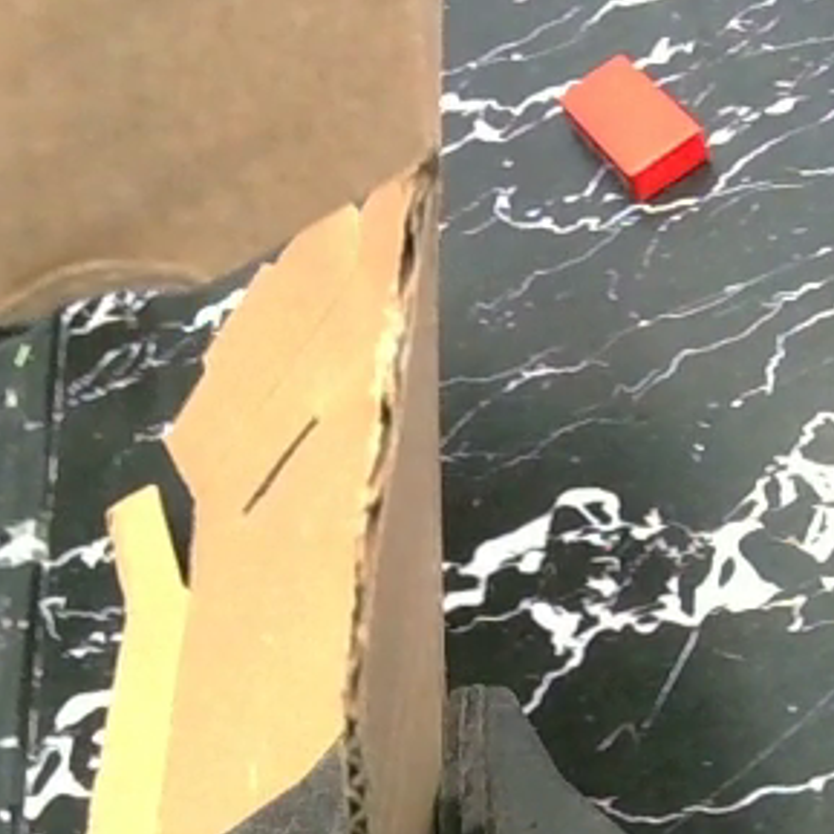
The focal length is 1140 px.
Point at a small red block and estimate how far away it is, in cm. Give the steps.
Position in the image: (636, 125)
Edge pixels: (602, 157), (671, 96)
Apparent size = √((671 - 602)² + (157 - 96)²) = 92 px
True size ≈ 3.1 cm
Depth = focal length × true size / apparent size = 1140 × 3.1 / 92 = 38.4 cm
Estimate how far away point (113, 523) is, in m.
0.418
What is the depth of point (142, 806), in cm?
33.3
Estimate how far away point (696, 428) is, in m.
0.337
